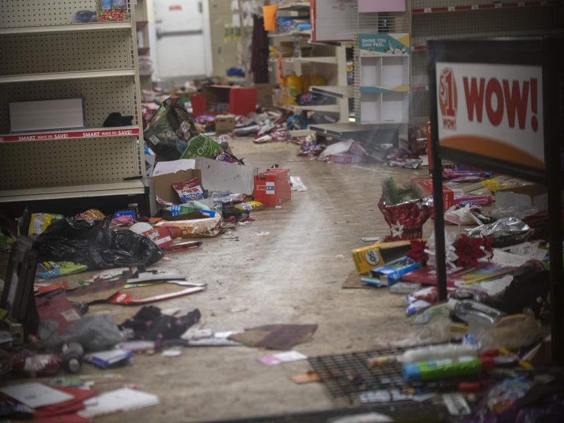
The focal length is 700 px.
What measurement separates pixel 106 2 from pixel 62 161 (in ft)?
5.00

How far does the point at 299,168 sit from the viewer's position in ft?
28.8

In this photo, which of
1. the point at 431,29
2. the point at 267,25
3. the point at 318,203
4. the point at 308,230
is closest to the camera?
the point at 308,230

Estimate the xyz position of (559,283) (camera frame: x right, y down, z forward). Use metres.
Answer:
(1.10, 0.29, 2.77)

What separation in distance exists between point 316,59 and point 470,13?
2.88 m

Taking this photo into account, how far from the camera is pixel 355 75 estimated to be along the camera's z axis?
8929 mm

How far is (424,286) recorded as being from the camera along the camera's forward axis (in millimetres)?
3996

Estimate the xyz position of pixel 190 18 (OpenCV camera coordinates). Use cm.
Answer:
(-262, -550, 2001)

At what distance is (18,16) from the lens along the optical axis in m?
6.25

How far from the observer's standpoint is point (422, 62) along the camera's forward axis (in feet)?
30.0

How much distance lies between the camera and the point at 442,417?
2.51m

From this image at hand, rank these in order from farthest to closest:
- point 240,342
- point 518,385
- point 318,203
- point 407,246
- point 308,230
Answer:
point 318,203 → point 308,230 → point 407,246 → point 240,342 → point 518,385

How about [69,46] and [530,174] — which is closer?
[530,174]

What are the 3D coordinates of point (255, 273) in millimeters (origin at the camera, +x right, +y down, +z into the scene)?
(-173, 408, 4572)

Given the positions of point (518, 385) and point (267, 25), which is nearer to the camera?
point (518, 385)

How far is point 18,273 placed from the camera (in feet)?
11.9

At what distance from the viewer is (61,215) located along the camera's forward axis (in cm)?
601

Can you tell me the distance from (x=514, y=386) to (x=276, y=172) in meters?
4.31

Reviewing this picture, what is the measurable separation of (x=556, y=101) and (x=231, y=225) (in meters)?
3.72

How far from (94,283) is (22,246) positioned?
0.84 metres

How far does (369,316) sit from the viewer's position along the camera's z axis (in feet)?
12.0

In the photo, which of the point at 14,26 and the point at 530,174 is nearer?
the point at 530,174

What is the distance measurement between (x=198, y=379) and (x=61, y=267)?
2.20 m
